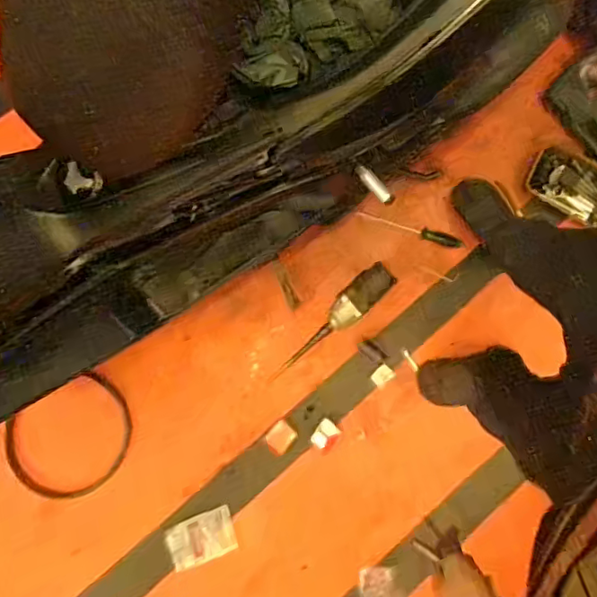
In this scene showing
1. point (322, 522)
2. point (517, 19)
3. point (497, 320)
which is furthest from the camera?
point (322, 522)

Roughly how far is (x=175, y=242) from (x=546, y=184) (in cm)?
92.9

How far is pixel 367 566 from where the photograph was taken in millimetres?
1372

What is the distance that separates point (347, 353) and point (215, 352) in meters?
0.341

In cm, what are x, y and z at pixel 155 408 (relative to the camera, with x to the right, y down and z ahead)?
(-33.7, 25.0, 144.5)

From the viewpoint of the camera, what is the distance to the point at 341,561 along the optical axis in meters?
1.385

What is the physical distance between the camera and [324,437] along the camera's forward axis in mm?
1381

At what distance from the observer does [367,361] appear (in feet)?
4.512

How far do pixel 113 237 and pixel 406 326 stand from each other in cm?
73.7

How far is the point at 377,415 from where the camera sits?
1379mm

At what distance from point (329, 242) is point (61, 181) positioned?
0.615m

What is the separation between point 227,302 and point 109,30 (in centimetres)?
73.1

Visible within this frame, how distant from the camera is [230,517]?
1.430 meters

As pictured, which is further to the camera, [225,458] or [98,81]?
[225,458]

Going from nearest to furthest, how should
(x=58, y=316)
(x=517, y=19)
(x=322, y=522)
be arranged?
1. (x=517, y=19)
2. (x=58, y=316)
3. (x=322, y=522)

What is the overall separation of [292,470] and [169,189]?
0.788m

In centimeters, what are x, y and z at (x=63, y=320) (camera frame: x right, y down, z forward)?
(-40.2, 2.3, 101.6)

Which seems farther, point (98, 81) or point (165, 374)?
point (165, 374)

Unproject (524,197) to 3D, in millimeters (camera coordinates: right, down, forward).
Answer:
(599, -263, 1293)

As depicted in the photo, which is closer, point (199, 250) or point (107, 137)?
point (107, 137)

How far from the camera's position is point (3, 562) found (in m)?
1.439

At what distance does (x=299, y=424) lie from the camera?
1383 millimetres

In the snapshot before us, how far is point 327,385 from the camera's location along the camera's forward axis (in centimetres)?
138.2
